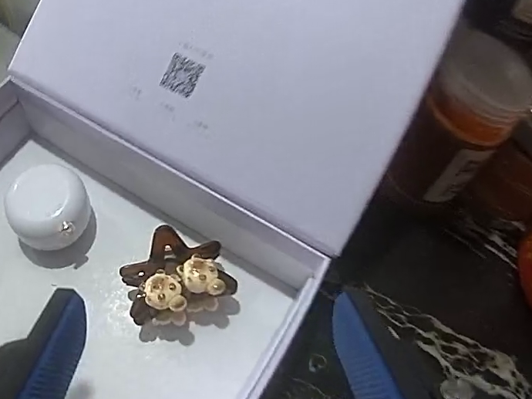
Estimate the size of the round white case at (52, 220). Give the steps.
Physical span ≈ 5.2 cm
Endpoints: (30, 167), (65, 250)
Span in the image = √((65 - 30)² + (250 - 167)²) = 90 px
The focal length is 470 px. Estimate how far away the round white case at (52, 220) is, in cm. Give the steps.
Distance = focal length · physical span / span in the image = 470 · 5.2 / 90 = 27.2 cm
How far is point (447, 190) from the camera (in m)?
0.27
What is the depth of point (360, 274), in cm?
28.2
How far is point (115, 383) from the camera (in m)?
0.24
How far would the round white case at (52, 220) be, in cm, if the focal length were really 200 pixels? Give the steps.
Distance = focal length · physical span / span in the image = 200 · 5.2 / 90 = 11.6 cm
